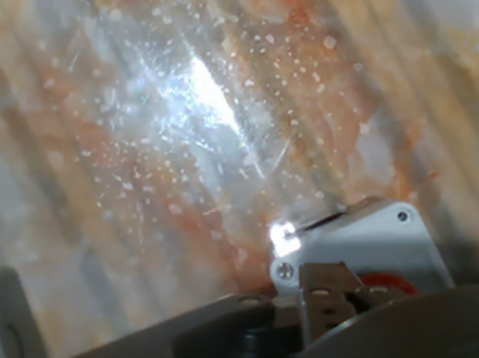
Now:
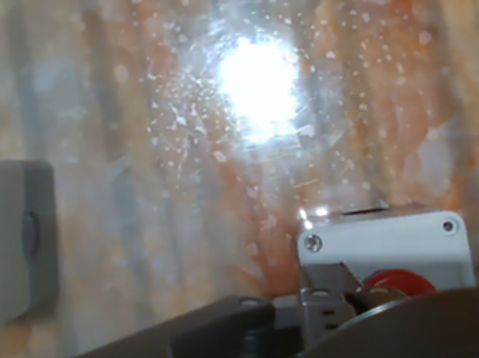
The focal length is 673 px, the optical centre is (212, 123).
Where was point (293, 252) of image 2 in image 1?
[270, 282]
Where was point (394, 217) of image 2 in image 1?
[353, 221]
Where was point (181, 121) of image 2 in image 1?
[128, 187]
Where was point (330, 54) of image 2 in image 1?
[248, 82]
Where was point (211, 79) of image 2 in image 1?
[144, 139]
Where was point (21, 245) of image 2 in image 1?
out of view
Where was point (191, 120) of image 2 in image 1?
[137, 182]
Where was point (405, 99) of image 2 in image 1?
[329, 104]
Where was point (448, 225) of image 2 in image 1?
[402, 215]
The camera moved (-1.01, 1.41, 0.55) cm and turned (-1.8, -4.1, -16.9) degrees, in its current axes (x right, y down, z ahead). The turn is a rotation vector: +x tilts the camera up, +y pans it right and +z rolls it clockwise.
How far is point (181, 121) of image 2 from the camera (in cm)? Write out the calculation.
Match in image 1: (128, 187)
Lens distortion: small
Corrected for the turn = (128, 187) rotated by (1.8, 4.1, 16.9) degrees = (164, 146)
Disparity in y = 146 - 121 = 25 px
Pixels from centre = 146 - 123 = 23 px
Depth = (focal length * move down - pixels from centre * move ahead) / disparity = (673 * 1.41 - 23 * 0.55) / 25 = (948.93 - 12.65) / 25 = 936.28 / 25 = 37.5 cm
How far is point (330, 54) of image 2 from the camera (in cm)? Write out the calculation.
Match in image 1: (248, 82)
Lens distortion: small
Corrected for the turn = (248, 82) rotated by (1.8, 4.1, 16.9) degrees = (310, 80)
Disparity in y = 80 - 54 = 26 px
Pixels from centre = 80 - 123 = -43 px
Depth = (focal length * move down - pixels from centre * move ahead) / disparity = (673 * 1.41 - (-43) * 0.55) / 26 = (948.93 - (-23.65)) / 26 = 972.58 / 26 = 37.4 cm
